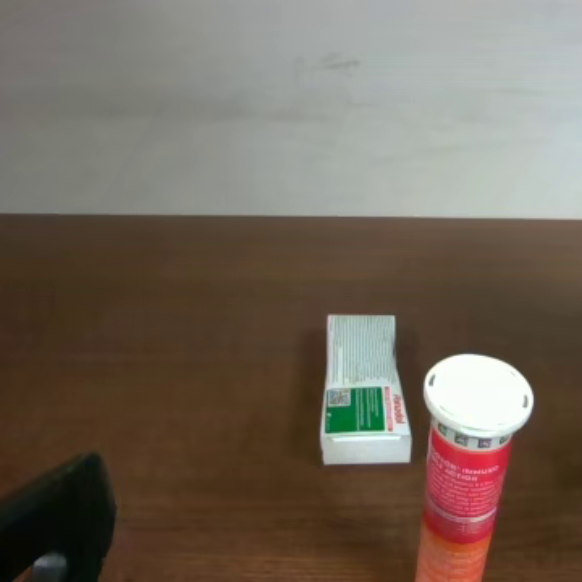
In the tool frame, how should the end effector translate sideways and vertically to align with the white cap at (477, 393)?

Right by 34 mm, then down by 27 mm

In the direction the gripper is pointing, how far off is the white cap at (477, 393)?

61 mm

